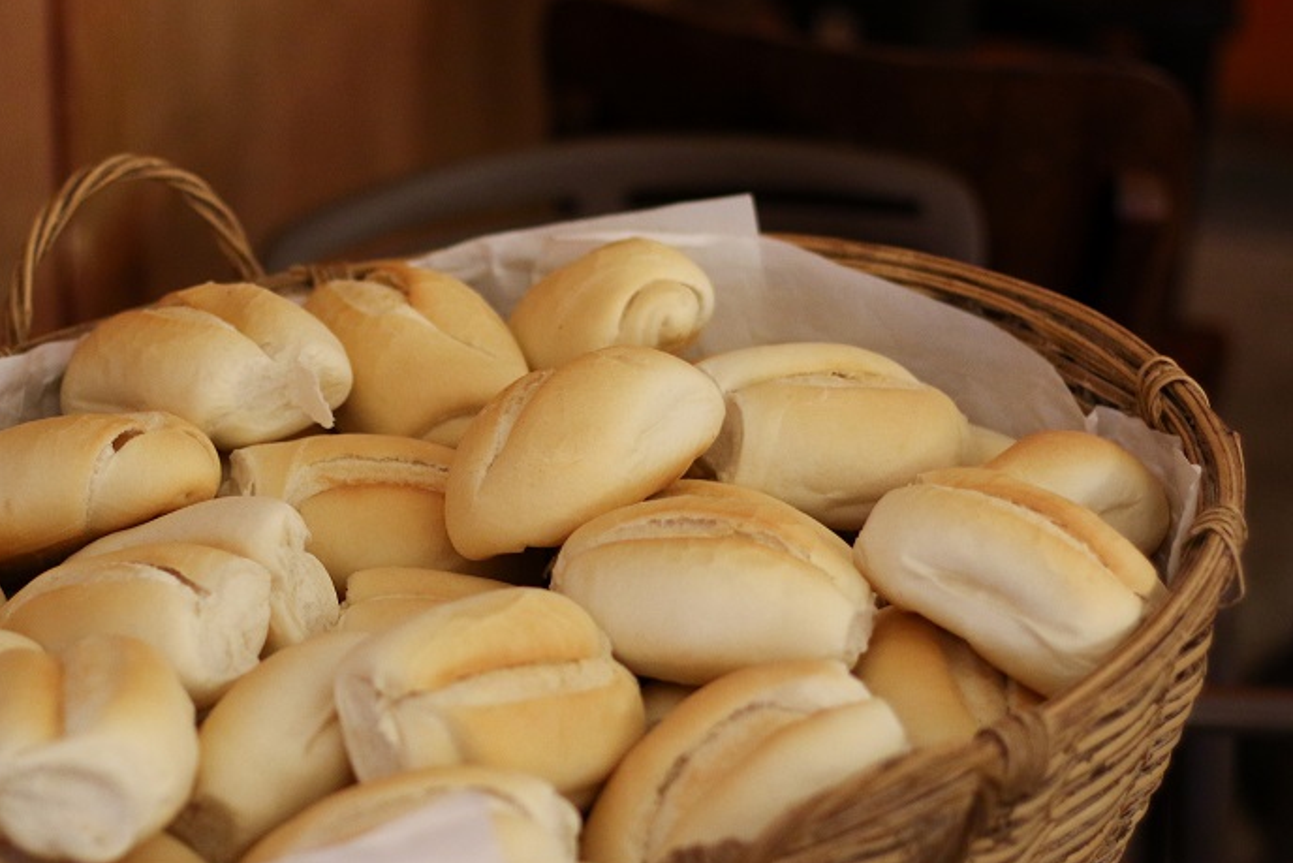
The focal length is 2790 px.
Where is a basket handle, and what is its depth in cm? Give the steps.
Pixel: (94, 187)
Opposite edges: (15, 266), (218, 198)
Span in the image = sqrt((218 - 15)^2 + (266 - 198)^2) = 214 px
Physical span: about 9.0 cm
Distance from the camera = focal length * physical span / span in the image = 2790 * 9.0 / 214 = 117.3 cm
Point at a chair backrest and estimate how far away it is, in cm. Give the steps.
Pixel: (651, 181)
Opposite edges: (267, 243), (966, 187)
Span in the image = sqrt((966 - 267)^2 + (243 - 187)^2) = 701 px
Physical span: about 40.2 cm
Distance from the camera = focal length * physical span / span in the image = 2790 * 40.2 / 701 = 160.0 cm
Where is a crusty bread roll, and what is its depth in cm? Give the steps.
Pixel: (399, 796)
Opposite edges: (264, 837), (579, 818)
Span in the image = sqrt((579 - 264)^2 + (837 - 818)^2) = 316 px
Physical span: about 10.4 cm
Distance from the camera = focal length * physical span / span in the image = 2790 * 10.4 / 316 = 91.8 cm
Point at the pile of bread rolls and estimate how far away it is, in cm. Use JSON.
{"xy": [446, 587], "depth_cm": 105.2}
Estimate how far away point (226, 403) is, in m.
1.118
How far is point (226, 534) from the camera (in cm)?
103.1
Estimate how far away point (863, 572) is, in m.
1.030
